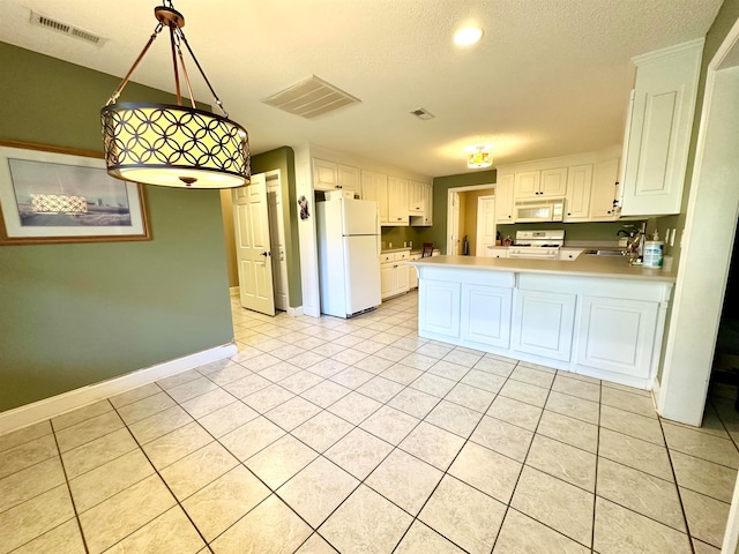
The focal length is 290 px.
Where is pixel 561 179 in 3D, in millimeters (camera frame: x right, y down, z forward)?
(3321, -1686, 5027)

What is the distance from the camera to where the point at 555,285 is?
2.59 m

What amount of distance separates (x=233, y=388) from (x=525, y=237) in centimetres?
554

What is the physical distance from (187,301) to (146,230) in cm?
72

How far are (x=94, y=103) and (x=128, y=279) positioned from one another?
4.51 ft

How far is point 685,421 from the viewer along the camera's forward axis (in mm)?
1895

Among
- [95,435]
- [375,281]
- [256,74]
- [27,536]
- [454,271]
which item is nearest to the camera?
[27,536]

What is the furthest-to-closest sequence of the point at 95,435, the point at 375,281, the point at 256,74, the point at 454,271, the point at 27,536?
the point at 375,281 → the point at 454,271 → the point at 256,74 → the point at 95,435 → the point at 27,536

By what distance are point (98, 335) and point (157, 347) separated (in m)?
0.43

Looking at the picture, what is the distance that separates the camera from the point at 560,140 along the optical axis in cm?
401

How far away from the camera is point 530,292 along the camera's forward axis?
2.71m

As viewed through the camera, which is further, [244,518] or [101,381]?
[101,381]

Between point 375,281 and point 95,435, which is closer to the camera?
point 95,435

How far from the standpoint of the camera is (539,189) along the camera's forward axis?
5.23 m

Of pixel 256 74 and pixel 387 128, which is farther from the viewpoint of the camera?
pixel 387 128

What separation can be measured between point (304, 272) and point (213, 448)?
9.52ft

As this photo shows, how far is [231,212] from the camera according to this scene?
5.63 meters

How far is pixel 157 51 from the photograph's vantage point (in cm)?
199

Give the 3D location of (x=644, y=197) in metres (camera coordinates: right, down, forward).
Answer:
(2.04, -0.59, 2.16)

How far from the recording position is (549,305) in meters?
2.63

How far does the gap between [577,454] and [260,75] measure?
337 cm

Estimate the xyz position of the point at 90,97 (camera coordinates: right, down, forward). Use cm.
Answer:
(-212, -136, 221)

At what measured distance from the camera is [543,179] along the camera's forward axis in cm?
518
